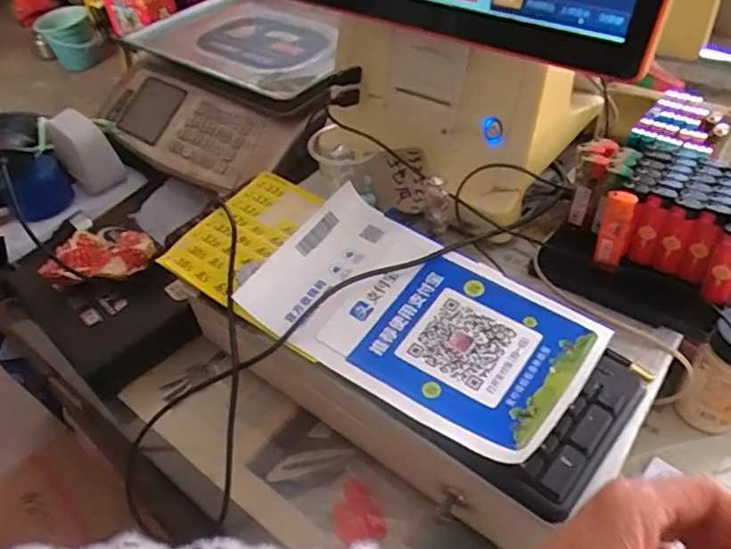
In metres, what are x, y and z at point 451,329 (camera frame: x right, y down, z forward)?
(0.067, 0.043, 0.443)

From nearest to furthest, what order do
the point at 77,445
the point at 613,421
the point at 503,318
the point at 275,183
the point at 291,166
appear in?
the point at 613,421 < the point at 503,318 < the point at 275,183 < the point at 291,166 < the point at 77,445

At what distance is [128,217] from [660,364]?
25.72 inches

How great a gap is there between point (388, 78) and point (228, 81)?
30.5 cm

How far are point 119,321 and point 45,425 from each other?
44.80 inches

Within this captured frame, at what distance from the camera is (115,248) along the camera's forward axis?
24.91 inches

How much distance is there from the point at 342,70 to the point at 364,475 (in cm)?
38.8

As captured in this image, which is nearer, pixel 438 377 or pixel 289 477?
pixel 438 377

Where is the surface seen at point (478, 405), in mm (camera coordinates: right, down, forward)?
(79, 92, 398)

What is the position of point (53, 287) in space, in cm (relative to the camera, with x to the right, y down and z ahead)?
(-34.4, 1.4, 63.1)

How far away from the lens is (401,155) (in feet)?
1.807

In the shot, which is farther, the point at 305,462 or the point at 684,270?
the point at 305,462

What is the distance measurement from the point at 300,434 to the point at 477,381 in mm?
207

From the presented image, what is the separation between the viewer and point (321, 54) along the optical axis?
0.770 m

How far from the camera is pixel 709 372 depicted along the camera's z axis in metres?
0.478

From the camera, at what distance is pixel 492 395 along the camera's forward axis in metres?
0.403

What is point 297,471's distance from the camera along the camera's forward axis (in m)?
0.519

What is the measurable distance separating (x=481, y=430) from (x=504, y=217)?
211mm

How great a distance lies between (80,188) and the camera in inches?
31.02

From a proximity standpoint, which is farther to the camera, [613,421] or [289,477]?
[289,477]

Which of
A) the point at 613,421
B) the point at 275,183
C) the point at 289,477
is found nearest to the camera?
the point at 613,421

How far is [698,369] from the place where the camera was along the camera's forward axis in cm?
48.4

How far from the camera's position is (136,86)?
2.700ft
